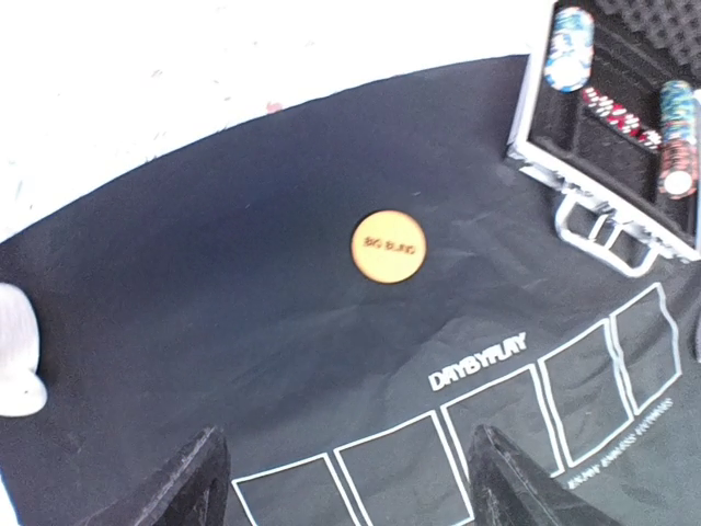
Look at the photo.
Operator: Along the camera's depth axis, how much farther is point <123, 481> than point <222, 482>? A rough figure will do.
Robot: Approx. 13 cm
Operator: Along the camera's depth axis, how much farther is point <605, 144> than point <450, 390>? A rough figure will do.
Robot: Approx. 4 cm
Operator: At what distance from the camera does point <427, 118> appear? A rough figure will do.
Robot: Approx. 27 cm
